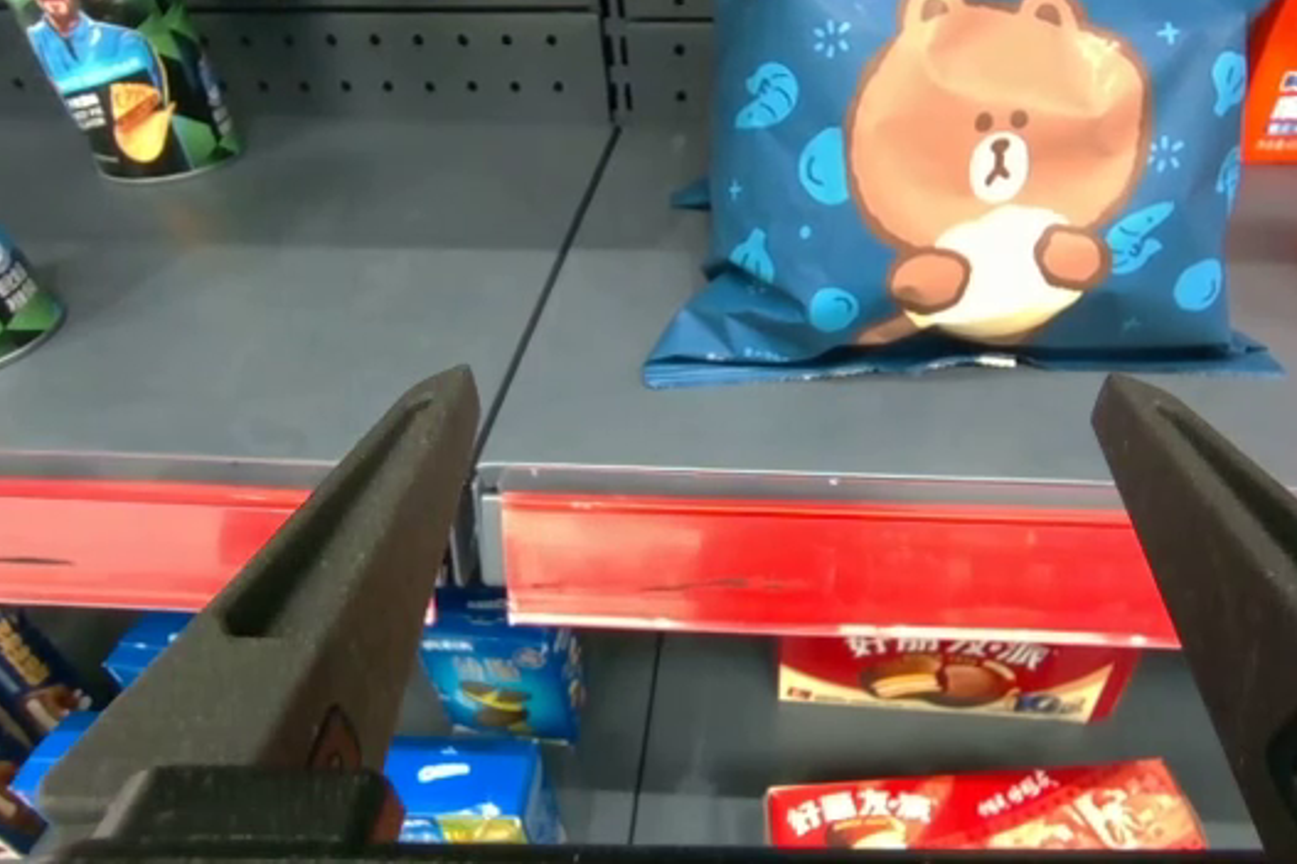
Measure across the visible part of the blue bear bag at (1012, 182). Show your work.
True span ≈ 16.0 cm
Endpoints: (710, 182), (1239, 182)
Span in the image = 1239 - 710 = 529 px
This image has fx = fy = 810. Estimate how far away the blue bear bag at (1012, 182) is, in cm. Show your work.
Depth = focal length * true span / span in the image = 810 * 16.0 / 529 = 24.5 cm
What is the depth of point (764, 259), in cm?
24.5
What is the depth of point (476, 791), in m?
0.474
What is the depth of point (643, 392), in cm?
26.1
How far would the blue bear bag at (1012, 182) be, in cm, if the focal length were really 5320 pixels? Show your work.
Depth = focal length * true span / span in the image = 5320 * 16.0 / 529 = 160.9 cm
